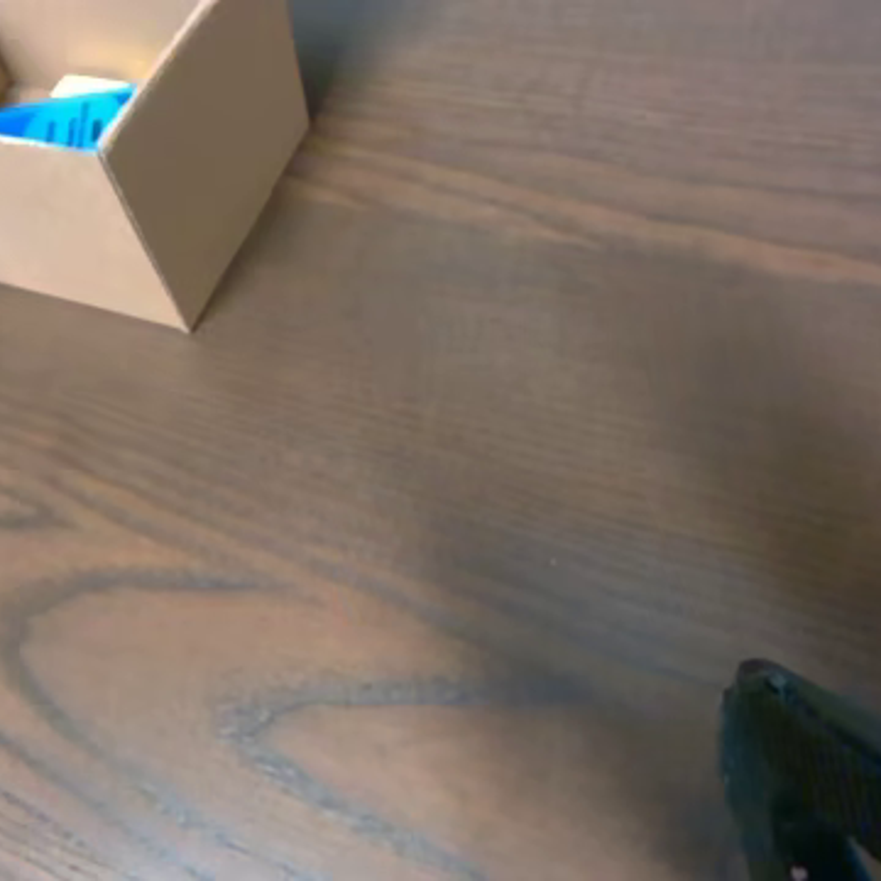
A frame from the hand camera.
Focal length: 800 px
### Lateral shift needed to align the end effector with the box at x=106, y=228?
8cm to the left

### Would the gripper still be short of the box after advancing 10cm in the direction it points? Return a boolean.
true

